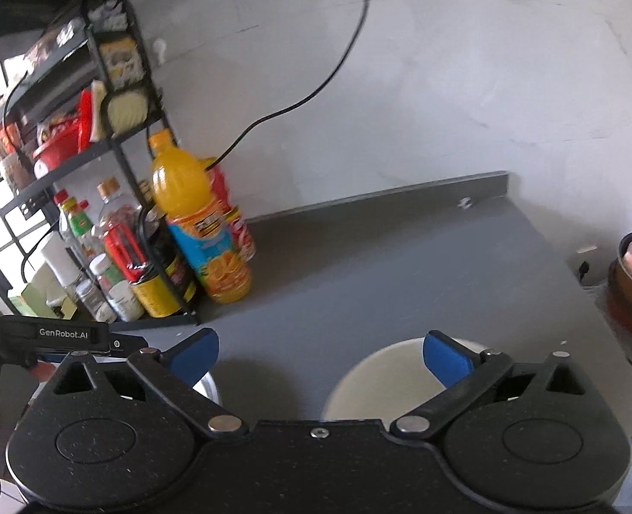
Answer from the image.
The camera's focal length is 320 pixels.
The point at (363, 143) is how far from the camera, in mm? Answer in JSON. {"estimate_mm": 526}
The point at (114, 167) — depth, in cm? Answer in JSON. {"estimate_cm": 54.5}
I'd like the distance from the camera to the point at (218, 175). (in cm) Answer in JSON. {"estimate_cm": 52.0}
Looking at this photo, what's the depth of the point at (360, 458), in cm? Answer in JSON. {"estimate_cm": 4.9}
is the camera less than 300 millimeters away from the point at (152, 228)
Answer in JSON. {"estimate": false}
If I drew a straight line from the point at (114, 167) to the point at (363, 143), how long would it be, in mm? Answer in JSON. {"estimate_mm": 500}
